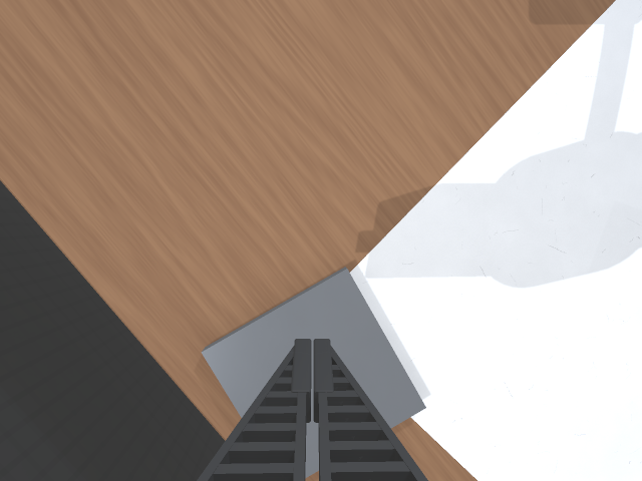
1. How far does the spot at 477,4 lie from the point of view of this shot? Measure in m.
0.234 m.
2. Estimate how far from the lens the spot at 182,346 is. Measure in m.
0.236 m.
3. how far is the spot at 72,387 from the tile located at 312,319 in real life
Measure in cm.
35.5 cm.
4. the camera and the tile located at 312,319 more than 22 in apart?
No.
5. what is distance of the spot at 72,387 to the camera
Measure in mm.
417 mm.
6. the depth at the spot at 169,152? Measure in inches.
9.0 in.
